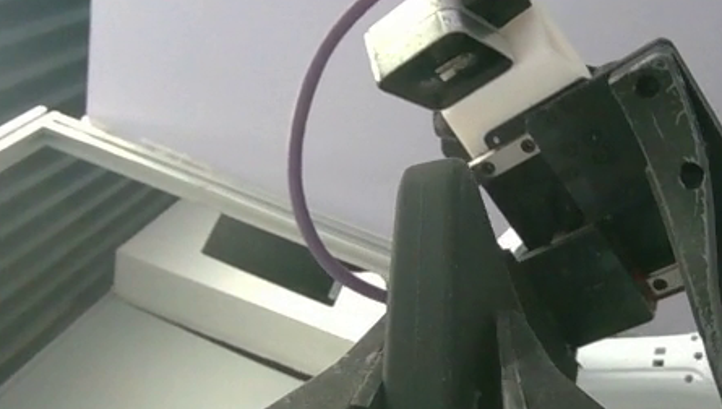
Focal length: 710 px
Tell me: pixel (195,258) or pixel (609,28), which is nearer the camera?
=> Pixel (609,28).
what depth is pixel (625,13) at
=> Approximately 64.5 cm.
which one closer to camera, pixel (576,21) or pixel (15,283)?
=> Pixel (576,21).
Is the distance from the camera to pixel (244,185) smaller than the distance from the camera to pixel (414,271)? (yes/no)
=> No.
